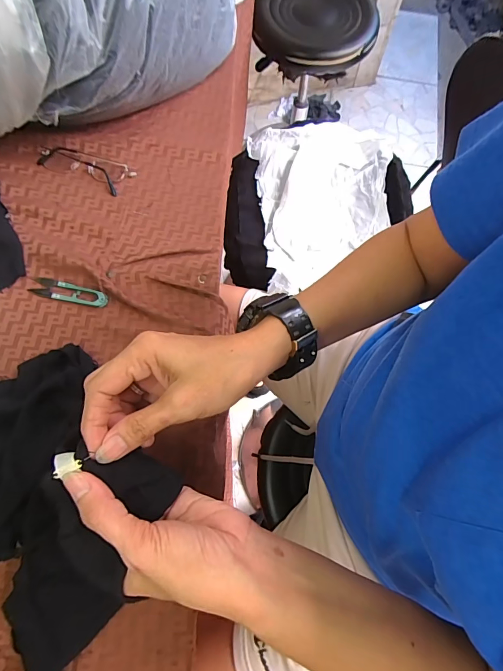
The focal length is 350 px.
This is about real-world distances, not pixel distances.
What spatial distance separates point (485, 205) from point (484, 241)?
0.99 inches

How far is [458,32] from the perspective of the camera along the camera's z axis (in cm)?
151.3

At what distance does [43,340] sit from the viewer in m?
0.436

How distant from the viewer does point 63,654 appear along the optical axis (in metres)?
0.320

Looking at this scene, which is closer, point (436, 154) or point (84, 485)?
point (84, 485)

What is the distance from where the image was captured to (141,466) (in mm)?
246

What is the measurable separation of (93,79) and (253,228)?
320 millimetres

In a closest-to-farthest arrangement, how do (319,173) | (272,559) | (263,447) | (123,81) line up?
(272,559) → (123,81) → (263,447) → (319,173)

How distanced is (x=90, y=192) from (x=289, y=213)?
327 mm

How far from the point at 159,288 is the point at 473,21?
2004 mm

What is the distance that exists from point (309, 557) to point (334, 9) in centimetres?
115.3

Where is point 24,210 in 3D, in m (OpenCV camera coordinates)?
(-0.312, -0.172, 0.488)

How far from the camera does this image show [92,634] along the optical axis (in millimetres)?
327

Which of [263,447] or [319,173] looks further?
[319,173]

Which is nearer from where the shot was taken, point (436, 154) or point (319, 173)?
point (319, 173)

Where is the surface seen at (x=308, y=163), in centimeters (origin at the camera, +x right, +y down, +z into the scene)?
(10.8, -32.5, 67.2)

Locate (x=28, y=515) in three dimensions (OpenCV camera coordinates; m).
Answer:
(-0.224, 0.181, 0.357)

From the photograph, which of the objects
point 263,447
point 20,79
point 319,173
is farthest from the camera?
point 319,173

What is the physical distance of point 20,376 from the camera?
0.404m

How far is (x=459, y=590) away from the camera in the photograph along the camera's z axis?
217 mm

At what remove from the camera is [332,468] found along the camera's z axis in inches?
16.32

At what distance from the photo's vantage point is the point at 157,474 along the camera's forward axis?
25.1 centimetres

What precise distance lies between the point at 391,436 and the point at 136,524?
20.8 centimetres
